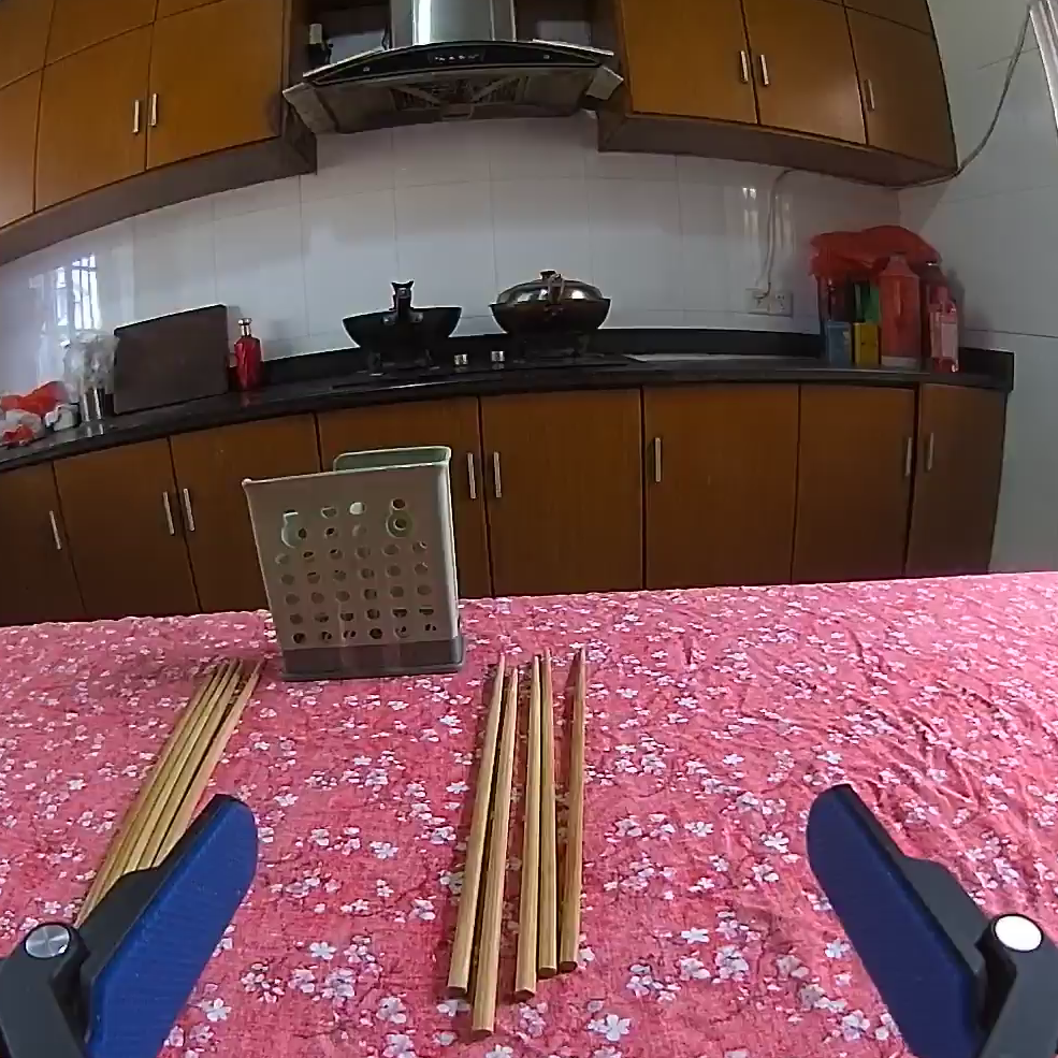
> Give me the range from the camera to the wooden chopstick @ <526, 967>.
~8.5 inches
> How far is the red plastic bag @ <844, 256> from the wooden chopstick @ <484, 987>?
~86.0 inches
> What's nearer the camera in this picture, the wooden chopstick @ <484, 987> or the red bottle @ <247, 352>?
the wooden chopstick
